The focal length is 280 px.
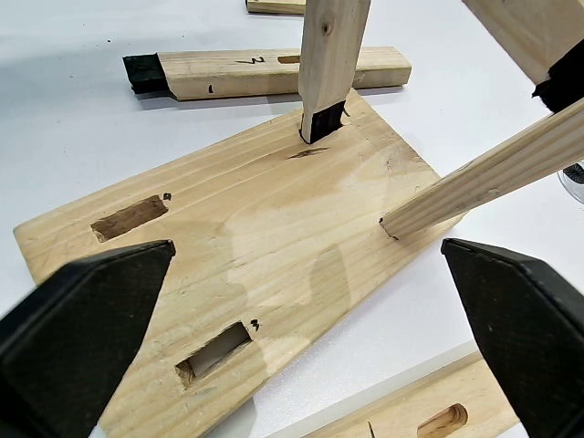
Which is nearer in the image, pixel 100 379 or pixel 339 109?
pixel 100 379

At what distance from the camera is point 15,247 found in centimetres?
16.5

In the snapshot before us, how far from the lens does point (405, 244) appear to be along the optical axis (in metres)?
0.18

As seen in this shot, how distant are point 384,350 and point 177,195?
0.16m

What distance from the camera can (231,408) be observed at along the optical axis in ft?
0.42

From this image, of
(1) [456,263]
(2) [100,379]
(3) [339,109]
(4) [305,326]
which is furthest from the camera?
(3) [339,109]

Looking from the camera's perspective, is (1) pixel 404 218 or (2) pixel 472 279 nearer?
(2) pixel 472 279

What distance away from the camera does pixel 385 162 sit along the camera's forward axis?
0.20 m

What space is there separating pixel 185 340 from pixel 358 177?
0.14 m

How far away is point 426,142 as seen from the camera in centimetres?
25.4

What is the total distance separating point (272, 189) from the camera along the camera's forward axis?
18.1 centimetres

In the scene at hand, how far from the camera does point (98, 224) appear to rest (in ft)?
0.53

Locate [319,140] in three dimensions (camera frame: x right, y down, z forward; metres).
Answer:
(0.013, -0.068, 0.204)

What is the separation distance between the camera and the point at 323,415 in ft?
0.51

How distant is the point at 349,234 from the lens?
175 mm

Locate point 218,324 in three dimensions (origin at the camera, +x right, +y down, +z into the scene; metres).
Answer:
(-0.043, 0.047, 0.143)

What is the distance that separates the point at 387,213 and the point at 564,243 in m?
0.17

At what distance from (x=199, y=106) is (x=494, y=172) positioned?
21.6 centimetres

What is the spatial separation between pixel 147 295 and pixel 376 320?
0.14 metres

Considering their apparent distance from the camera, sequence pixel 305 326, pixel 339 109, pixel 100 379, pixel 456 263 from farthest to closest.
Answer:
1. pixel 339 109
2. pixel 305 326
3. pixel 456 263
4. pixel 100 379

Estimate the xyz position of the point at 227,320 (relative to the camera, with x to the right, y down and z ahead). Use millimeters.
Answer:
(-39, 46, 144)

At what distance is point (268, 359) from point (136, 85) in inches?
8.61

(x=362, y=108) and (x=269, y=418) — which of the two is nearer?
(x=269, y=418)
